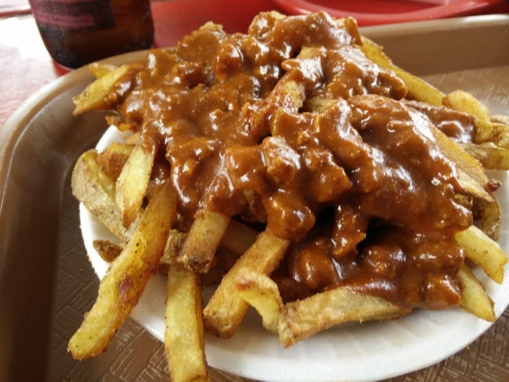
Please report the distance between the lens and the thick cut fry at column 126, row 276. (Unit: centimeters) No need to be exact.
Roughly 23 cm.

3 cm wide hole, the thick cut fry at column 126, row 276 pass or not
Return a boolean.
True

